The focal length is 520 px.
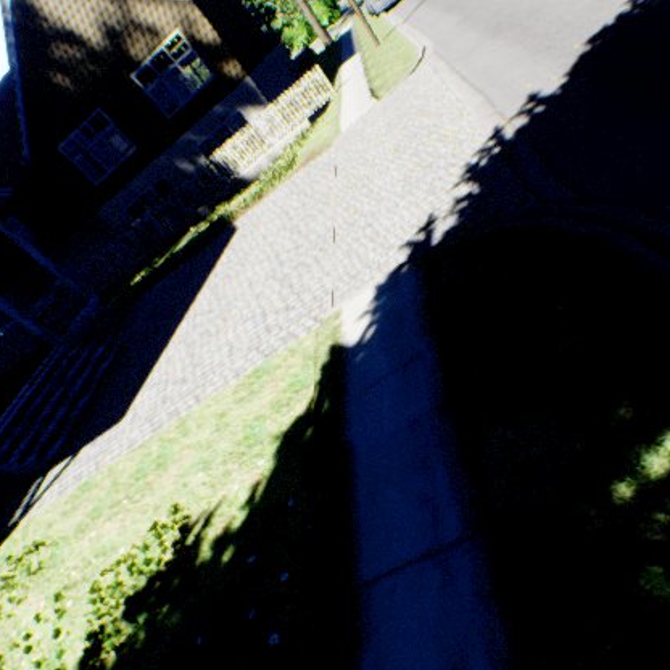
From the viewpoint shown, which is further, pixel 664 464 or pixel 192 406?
pixel 192 406

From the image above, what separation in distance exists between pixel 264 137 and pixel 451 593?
892 inches

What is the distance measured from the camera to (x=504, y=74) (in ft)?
33.3

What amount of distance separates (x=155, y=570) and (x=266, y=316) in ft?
15.3

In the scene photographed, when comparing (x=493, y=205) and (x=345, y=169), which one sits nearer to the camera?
(x=493, y=205)

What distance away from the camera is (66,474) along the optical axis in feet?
33.8

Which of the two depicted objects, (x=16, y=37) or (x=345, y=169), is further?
(x=16, y=37)

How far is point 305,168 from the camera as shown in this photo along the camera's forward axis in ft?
53.2

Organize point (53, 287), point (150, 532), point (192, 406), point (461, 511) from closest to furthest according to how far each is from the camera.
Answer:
point (461, 511) < point (150, 532) < point (192, 406) < point (53, 287)

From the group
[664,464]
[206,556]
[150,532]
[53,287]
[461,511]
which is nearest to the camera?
[664,464]

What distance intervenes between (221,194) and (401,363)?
2088 centimetres

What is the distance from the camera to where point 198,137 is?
25.7m

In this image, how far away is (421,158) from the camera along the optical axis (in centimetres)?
968

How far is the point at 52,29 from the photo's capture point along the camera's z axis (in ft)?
77.8

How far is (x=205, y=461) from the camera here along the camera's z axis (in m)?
6.96

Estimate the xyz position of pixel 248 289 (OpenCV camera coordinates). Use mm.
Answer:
(-1742, -899, 11183)

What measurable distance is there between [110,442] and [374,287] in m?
6.15

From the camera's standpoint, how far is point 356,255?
8528 mm

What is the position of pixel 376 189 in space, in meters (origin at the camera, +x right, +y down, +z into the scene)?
(0.84, -2.75, 10.23)

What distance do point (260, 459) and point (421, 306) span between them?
8.50ft

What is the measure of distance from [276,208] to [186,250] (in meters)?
6.05

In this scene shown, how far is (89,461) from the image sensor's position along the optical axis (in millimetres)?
9992

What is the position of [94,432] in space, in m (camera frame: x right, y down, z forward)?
(-4.91, 2.07, 11.10)
